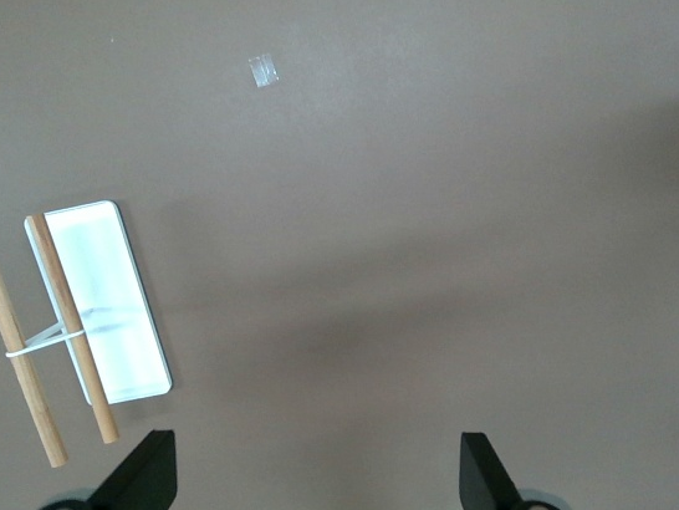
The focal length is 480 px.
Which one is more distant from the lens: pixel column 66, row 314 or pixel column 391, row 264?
Pixel column 391, row 264
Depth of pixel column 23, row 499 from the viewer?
63.7 cm
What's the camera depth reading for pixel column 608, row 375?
58.9 cm
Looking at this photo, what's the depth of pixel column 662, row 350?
58.1 cm
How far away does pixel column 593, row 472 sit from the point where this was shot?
61.6 cm
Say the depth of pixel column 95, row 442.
61.8 cm
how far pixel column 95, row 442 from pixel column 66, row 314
24.2 cm
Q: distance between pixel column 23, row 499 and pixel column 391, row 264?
57.4 cm
